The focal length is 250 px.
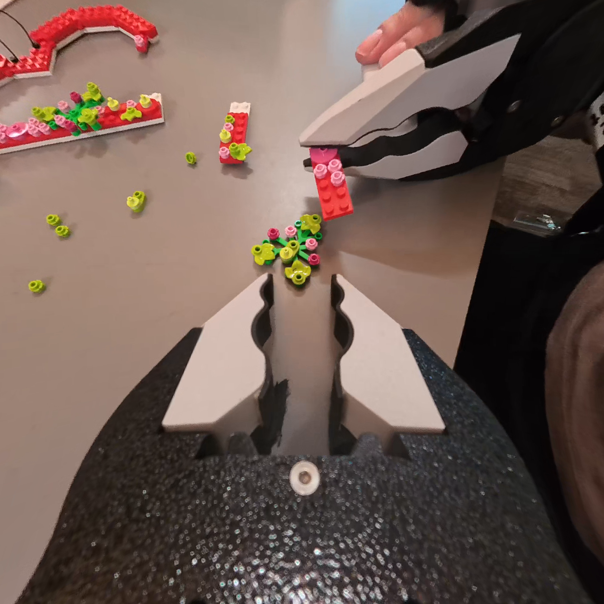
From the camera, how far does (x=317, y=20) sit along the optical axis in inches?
9.70

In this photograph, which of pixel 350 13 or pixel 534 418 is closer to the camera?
pixel 534 418

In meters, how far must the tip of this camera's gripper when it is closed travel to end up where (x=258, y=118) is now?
0.147

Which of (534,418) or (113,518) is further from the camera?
(534,418)

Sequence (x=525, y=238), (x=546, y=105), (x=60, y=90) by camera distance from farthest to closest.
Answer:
(x=525, y=238)
(x=60, y=90)
(x=546, y=105)

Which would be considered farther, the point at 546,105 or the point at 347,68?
the point at 347,68

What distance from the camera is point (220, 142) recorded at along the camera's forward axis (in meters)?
0.184

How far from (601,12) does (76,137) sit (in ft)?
1.025

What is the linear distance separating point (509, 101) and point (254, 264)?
6.43 inches

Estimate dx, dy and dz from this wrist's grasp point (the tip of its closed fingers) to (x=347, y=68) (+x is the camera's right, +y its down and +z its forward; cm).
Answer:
(4.0, -19.0, 7.1)

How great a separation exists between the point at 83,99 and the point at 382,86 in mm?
221

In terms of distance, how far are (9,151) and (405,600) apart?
328 mm

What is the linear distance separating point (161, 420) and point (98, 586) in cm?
2.9

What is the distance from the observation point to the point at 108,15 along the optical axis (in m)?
0.235

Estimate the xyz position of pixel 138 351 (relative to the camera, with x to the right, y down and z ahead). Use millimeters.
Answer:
(-93, 28, 145)

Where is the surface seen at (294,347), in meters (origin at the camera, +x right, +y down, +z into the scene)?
(-0.004, 0.026, 0.145)

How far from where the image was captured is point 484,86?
12.5 cm

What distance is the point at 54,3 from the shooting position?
263 millimetres

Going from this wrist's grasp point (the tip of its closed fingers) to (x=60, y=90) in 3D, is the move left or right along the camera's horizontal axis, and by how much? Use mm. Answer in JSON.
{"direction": "left", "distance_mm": 209}

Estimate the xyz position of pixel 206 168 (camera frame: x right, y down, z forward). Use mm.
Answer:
(-71, -100, 189)

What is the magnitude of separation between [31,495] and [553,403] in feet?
1.096

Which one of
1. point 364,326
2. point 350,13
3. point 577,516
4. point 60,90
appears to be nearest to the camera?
point 364,326

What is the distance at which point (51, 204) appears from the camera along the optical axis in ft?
0.588

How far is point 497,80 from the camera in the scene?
0.133m

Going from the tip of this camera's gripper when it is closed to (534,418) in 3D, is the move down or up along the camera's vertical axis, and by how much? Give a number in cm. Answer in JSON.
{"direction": "down", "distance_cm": 11.1}

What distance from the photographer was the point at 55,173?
188 mm

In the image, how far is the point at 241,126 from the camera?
0.192 m
